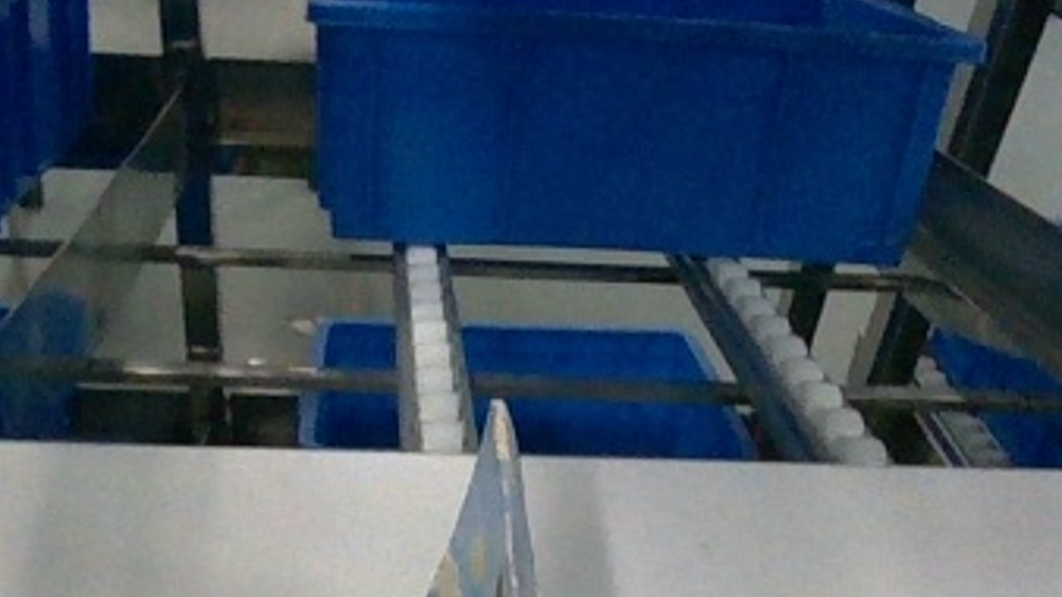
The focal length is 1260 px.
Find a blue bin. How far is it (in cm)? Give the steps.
Location: (765, 108)
Endpoints: (317, 95), (936, 124)
Size in pixels = √((936 - 317)² + (124 - 95)²) = 620 px
Physical size ≈ 44.4 cm
Depth = focal length · physical size / size in pixels = 1260 · 44.4 / 620 = 90.2 cm
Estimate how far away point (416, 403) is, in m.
0.715
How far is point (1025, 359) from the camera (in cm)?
98.0
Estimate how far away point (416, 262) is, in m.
0.902
